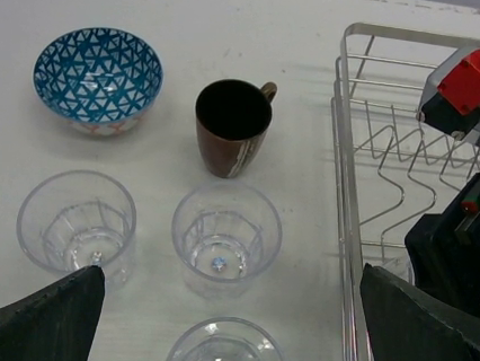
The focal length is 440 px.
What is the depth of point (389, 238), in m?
0.446
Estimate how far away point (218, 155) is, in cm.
39.6
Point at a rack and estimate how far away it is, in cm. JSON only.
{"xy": [401, 170], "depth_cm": 48.3}
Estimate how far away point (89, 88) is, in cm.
45.5
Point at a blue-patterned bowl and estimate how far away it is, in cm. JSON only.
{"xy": [99, 76], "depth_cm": 45.9}
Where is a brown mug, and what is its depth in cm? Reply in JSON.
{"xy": [234, 112], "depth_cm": 41.6}
